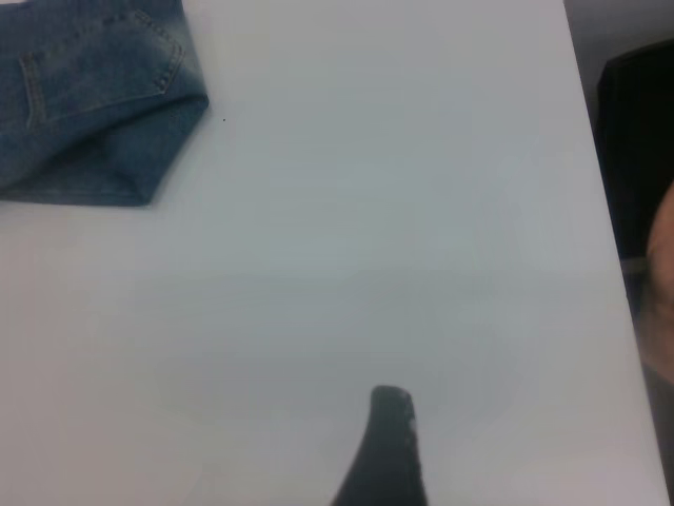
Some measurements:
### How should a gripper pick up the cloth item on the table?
Pinch a fold and lift gently.

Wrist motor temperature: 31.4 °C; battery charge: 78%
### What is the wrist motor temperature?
31.4 °C

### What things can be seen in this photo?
A piece of blue denim clothing on a white table, a dark gripper tip, and part of a person's hand or arm at the right edge.

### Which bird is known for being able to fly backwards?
The hummingbird is known for being able to fly backwards.

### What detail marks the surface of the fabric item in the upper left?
It has visible lines of stitching, including around what looks like a pocket.

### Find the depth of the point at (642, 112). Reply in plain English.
74.6 centimetres or so.

